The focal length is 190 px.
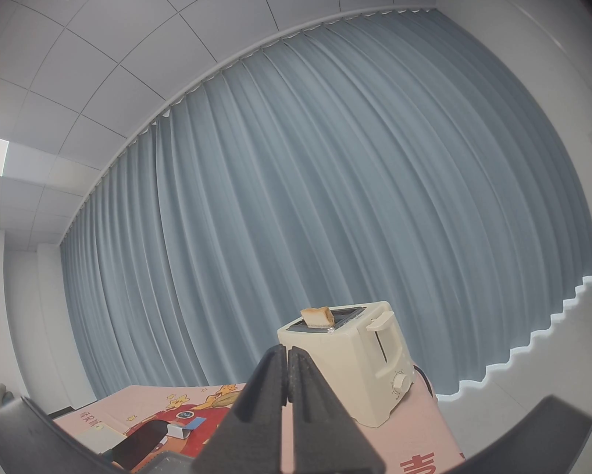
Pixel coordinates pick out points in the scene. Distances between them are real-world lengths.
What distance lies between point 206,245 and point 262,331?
63.3 centimetres

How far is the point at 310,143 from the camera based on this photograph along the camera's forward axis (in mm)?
1044

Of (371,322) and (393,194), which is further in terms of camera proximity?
(393,194)

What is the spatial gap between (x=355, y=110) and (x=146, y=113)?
1904 mm

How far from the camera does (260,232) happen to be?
1044 millimetres

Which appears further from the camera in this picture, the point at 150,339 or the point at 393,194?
the point at 150,339

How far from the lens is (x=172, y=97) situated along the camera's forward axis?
4.555 feet

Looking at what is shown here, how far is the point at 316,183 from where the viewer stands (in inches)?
39.70

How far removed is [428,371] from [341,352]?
102.6cm

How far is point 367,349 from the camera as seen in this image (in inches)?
8.64

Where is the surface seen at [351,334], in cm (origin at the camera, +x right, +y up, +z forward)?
(7.2, -12.4, 22.4)

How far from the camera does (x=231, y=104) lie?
4.048 feet

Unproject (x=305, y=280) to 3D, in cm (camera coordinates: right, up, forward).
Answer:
(4.8, -21.7, 94.5)

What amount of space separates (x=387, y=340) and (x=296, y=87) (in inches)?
56.34

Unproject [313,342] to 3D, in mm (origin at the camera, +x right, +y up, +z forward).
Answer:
(29, -163, 270)

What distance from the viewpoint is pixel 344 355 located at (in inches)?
8.74

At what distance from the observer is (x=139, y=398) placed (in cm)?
43.0

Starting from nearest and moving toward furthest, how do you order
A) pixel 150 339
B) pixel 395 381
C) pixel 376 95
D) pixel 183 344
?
pixel 395 381, pixel 376 95, pixel 183 344, pixel 150 339

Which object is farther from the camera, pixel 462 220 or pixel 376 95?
pixel 376 95

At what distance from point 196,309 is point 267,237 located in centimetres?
67.3

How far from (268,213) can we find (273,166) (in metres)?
0.304

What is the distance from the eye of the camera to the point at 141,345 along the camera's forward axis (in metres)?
1.204

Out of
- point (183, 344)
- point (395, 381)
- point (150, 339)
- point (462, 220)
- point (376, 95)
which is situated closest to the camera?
point (395, 381)
